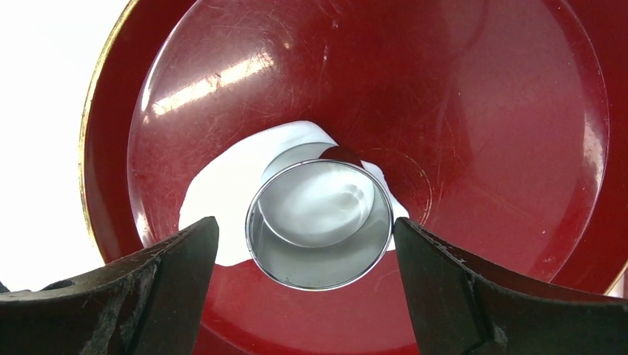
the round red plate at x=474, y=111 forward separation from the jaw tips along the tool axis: 6.1 cm
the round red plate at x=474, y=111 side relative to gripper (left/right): Right
